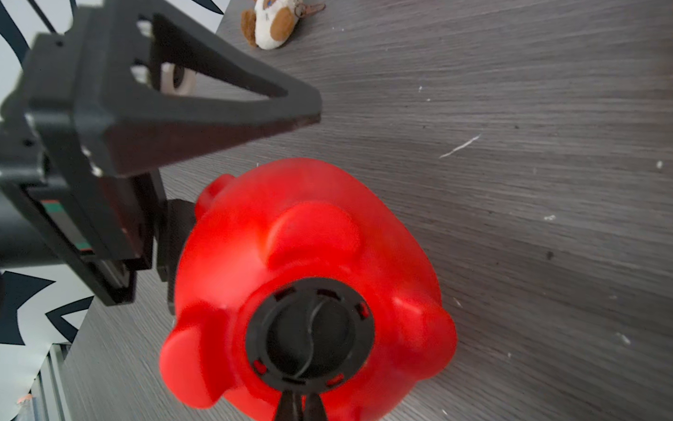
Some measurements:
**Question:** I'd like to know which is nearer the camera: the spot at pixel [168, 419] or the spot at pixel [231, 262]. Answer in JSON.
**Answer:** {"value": "spot at pixel [231, 262]"}

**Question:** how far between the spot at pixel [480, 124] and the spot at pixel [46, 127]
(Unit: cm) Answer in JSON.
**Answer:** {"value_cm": 20.0}

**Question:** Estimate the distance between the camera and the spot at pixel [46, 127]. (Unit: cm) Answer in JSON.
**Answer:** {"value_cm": 7.2}

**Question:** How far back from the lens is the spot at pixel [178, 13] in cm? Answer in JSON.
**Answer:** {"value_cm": 10.7}

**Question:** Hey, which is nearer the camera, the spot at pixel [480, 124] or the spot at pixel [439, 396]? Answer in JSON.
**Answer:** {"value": "spot at pixel [439, 396]"}

